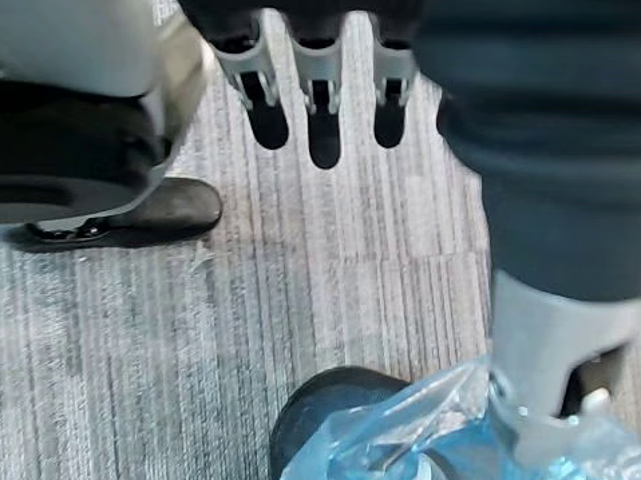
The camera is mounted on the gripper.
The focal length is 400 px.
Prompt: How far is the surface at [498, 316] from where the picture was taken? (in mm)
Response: It's 68 millimeters away.

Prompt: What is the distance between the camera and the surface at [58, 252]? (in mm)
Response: Somewhere near 416 millimeters.

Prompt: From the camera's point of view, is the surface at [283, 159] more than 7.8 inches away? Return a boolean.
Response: true

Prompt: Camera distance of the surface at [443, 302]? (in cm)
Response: Around 50.2 centimeters.

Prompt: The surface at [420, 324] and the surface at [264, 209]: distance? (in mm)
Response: It's about 234 millimeters.

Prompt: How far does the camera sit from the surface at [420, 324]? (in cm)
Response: Maybe 49.3 centimeters.

